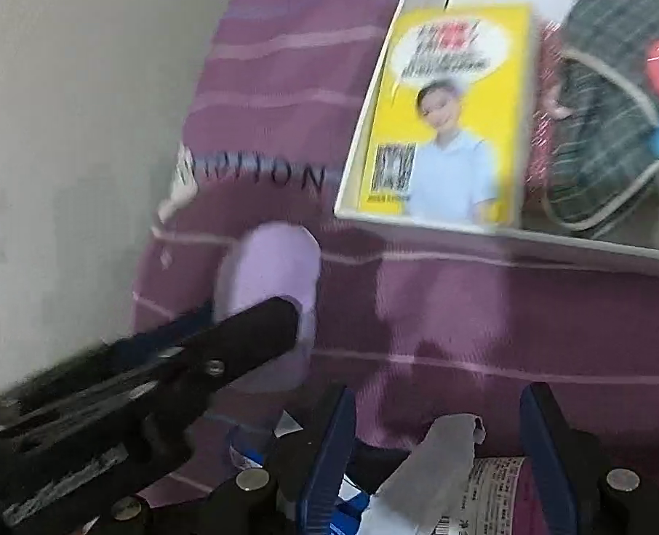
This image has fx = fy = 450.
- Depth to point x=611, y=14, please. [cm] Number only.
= 12.6
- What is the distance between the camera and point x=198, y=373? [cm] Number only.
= 12.4
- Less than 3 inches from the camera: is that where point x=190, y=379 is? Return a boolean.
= false
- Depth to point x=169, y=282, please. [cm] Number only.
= 25.2
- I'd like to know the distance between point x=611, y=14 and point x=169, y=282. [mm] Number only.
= 258
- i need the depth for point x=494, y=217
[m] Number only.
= 0.156
